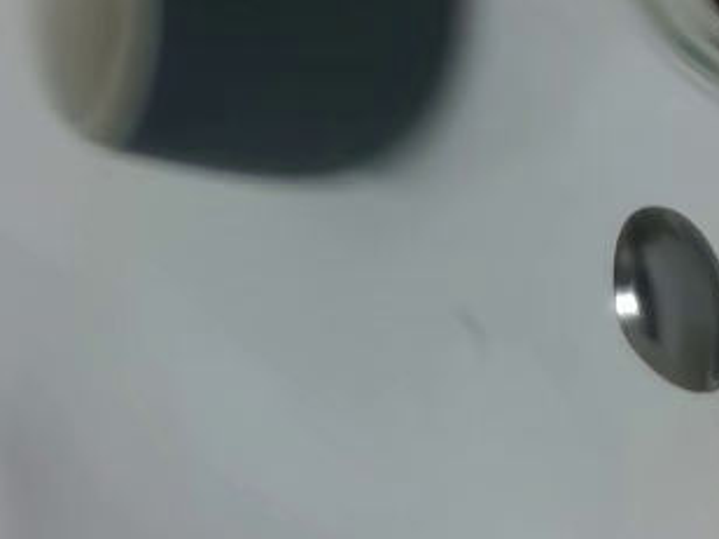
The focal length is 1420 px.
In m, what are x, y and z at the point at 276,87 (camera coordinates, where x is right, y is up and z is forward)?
(-0.020, 0.044, 0.341)

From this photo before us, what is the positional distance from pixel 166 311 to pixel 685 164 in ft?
0.893

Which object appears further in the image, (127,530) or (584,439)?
(127,530)

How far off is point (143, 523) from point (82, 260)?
11.9cm

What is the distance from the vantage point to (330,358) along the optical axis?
0.432 m

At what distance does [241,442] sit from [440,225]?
140 mm

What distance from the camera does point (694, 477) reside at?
30.4 centimetres

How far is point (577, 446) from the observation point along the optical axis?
0.336 m

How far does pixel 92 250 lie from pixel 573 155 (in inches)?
12.15

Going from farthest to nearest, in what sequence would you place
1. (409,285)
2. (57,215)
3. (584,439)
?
(57,215) > (409,285) > (584,439)

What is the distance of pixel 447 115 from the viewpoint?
1.230 feet

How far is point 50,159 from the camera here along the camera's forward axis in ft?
2.077

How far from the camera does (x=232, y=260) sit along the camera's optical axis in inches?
19.12

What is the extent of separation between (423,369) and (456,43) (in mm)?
89

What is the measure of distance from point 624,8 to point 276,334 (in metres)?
0.184

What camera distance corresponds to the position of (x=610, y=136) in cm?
32.3

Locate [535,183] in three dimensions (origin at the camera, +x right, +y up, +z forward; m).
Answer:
(0.043, 0.021, 0.345)

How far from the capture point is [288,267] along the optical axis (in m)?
0.452

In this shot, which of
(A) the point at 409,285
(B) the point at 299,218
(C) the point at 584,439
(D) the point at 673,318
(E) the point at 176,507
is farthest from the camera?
(E) the point at 176,507

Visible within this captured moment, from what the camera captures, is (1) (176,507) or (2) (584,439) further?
(1) (176,507)

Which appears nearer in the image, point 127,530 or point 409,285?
point 409,285

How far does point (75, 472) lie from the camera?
61.9 cm

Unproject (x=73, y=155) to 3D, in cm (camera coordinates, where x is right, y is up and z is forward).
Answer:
(-12.2, 4.9, 60.8)
